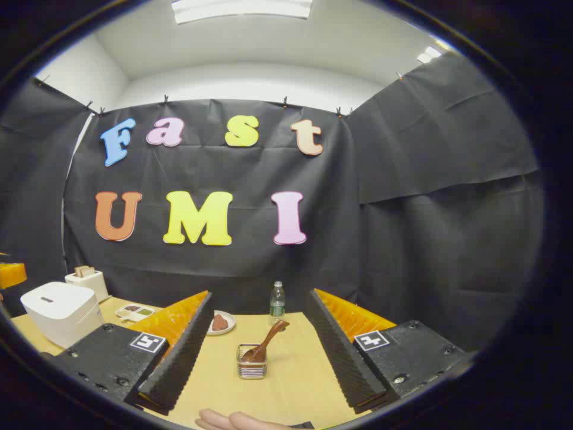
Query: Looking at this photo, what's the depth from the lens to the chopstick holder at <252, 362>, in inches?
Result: ~13.0in
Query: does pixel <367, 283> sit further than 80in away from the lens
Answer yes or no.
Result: no
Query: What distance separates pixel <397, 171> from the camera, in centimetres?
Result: ~85.8cm
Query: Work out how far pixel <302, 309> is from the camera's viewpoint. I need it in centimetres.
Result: ~92.4cm
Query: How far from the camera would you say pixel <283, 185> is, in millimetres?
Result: ~1039mm
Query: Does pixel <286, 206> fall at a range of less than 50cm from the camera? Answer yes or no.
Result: no
